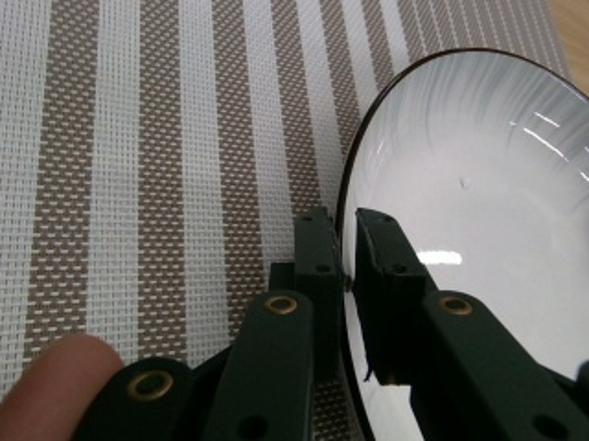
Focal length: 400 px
the point at (x=501, y=122) depth (from camera): 163 mm
the point at (x=207, y=322)-the point at (x=418, y=298) closer to camera: The point at (x=418, y=298)
pixel of the plate: (x=508, y=228)
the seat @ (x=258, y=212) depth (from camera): Not in frame
